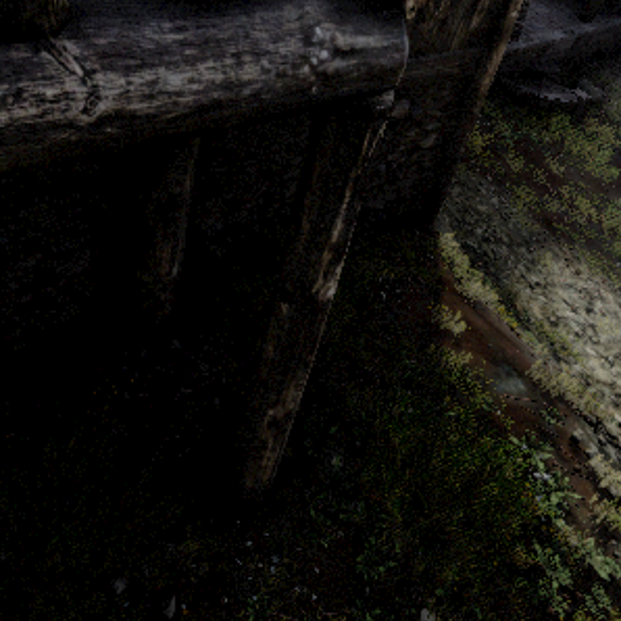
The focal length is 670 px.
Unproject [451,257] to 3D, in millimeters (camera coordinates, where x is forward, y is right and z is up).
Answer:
(9892, 2115, 855)

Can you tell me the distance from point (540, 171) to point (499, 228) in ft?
9.17

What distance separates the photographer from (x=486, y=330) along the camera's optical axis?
861cm

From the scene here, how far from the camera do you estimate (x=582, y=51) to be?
18.7 metres

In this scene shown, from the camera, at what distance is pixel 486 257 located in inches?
494

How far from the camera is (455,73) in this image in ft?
25.9

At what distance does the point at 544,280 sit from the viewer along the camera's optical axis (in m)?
12.9

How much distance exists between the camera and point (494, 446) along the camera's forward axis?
23.7 ft

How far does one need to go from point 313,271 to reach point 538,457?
4298 millimetres

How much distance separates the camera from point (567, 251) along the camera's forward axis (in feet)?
45.4

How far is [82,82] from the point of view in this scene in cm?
218

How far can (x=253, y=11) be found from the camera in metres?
2.58

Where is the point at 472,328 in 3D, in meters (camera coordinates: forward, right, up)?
(8.50, 2.05, -0.15)

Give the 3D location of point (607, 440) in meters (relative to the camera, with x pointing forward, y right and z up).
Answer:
(8.20, 3.53, -1.45)
